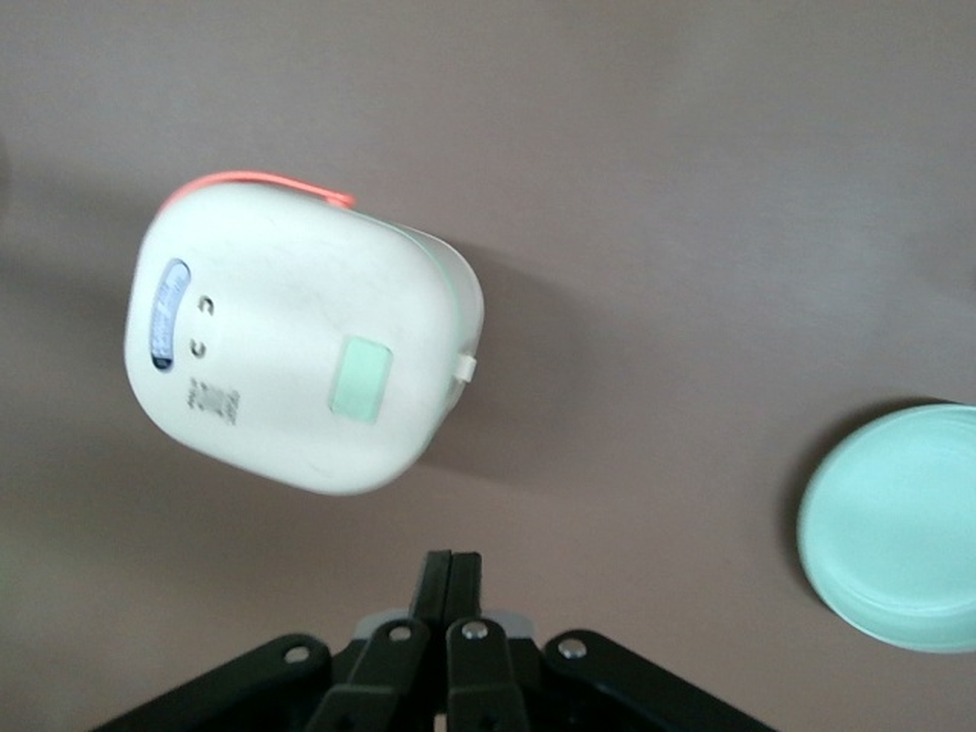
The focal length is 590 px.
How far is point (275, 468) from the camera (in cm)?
33.5
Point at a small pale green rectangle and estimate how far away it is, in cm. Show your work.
Pixel: (363, 375)
Edges: (350, 419), (371, 342)
Span in pixels = √((371 - 350)² + (419 - 342)²) = 80 px
Physical span ≈ 4.4 cm
Depth = focal length × physical span / span in pixels = 590 × 4.4 / 80 = 32.5 cm
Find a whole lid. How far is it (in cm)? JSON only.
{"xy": [900, 526], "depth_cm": 45.6}
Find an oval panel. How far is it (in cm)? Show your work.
Pixel: (173, 293)
Edges: (155, 367), (178, 259)
Span in pixels = √((178 - 155)² + (367 - 259)²) = 110 px
Physical span ≈ 6.2 cm
Depth = focal length × physical span / span in pixels = 590 × 6.2 / 110 = 33.3 cm
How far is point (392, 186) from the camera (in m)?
0.477
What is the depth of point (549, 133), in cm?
45.2
